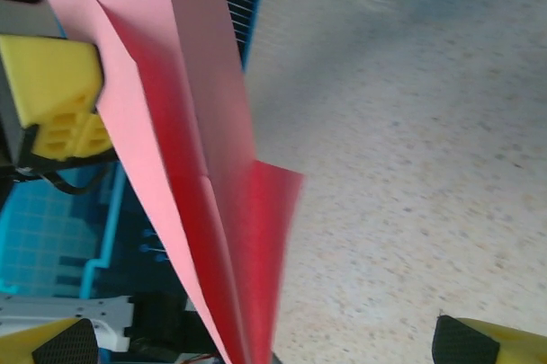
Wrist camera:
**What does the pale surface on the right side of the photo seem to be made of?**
It looks like speckled stone or terrazzo.

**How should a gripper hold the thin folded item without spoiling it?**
Grip it lightly along a flat part so that it doesn't crumple or tear.

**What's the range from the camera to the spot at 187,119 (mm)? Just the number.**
109

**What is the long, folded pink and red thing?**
A folded sheet, likely paper or card

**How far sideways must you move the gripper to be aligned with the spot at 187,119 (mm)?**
left by 24

